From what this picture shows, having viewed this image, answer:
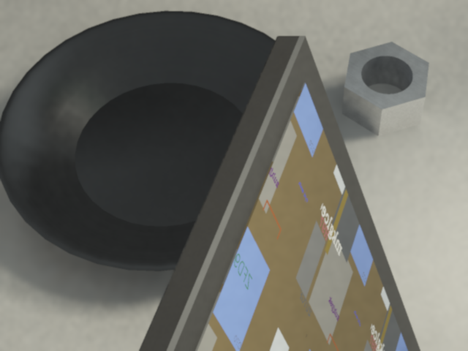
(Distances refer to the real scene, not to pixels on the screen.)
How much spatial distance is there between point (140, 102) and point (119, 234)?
8.2 centimetres

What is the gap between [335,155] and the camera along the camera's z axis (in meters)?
0.29

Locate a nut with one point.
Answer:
(389, 72)

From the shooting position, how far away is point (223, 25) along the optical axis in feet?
1.71

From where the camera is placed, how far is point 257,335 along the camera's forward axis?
0.25 meters

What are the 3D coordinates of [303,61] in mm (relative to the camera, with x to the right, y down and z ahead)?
(18, -29, 265)

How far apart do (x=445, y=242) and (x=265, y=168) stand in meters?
0.24

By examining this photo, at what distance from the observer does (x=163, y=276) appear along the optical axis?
1.501 ft

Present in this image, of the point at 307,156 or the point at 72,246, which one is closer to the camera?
the point at 307,156

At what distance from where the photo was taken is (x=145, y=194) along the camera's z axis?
1.573 feet

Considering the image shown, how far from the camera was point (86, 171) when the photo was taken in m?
0.49

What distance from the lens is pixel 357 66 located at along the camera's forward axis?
501 mm

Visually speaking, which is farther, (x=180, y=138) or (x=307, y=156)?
(x=180, y=138)

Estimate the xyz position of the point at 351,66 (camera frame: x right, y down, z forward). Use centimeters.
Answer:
(5.7, -5.3, 50.1)

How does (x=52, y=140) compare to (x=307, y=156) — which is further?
(x=52, y=140)

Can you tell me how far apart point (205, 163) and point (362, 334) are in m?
0.19

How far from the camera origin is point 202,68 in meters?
0.52

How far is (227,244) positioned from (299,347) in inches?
2.06
